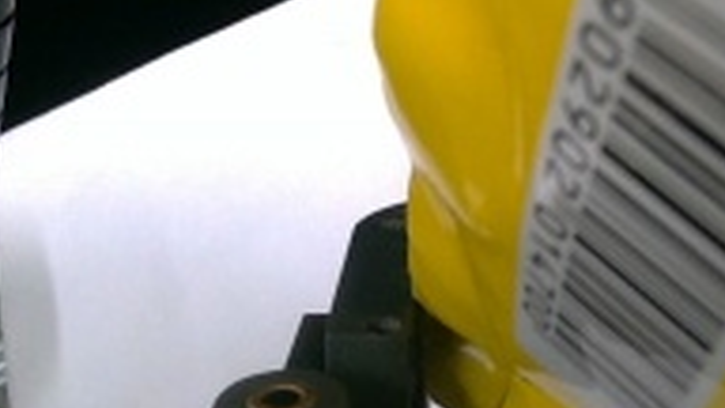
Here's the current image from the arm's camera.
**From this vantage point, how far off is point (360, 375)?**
approximately 9.9 cm

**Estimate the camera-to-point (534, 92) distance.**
approximately 6.6 cm

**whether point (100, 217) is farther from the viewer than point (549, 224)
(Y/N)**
Y

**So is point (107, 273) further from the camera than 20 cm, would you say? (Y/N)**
Y

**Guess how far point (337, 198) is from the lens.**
approximately 32.1 cm

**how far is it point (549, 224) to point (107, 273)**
approximately 29.0 cm

